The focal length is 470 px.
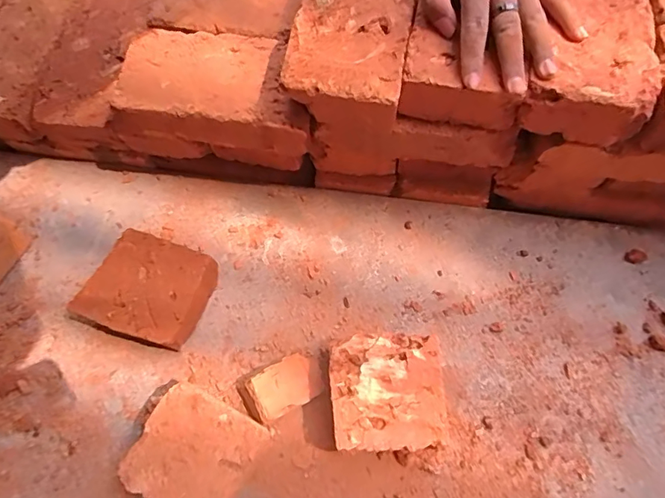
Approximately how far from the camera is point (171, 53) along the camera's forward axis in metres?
0.481

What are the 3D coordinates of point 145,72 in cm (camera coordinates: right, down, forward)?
(-18.7, -17.7, 47.3)

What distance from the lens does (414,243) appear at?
1.758ft

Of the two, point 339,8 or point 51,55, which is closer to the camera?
point 339,8

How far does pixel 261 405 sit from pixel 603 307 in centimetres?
36.7

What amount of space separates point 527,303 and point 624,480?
0.180m

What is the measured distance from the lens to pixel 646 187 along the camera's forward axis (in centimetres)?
46.4

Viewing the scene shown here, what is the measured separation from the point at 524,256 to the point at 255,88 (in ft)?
1.107

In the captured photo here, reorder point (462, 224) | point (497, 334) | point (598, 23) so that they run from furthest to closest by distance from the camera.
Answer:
1. point (462, 224)
2. point (497, 334)
3. point (598, 23)

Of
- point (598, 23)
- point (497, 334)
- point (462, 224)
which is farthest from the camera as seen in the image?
point (462, 224)

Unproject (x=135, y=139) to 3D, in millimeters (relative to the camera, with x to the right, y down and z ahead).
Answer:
(-219, -122, 527)

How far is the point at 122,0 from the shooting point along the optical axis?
56.8 cm

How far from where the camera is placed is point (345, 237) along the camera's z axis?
544 millimetres

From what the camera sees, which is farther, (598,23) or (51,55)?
(51,55)

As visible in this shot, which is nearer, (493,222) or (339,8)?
(339,8)

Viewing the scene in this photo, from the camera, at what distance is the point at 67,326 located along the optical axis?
20.81 inches

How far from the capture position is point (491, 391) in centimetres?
47.0

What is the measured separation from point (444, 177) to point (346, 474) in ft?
1.064

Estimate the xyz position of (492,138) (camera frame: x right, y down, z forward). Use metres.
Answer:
(0.148, -0.102, 0.437)

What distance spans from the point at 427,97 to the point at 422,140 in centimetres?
5.1

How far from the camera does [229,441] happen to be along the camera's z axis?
0.422 meters

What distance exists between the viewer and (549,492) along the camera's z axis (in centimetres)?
43.6

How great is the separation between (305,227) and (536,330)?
0.898 ft
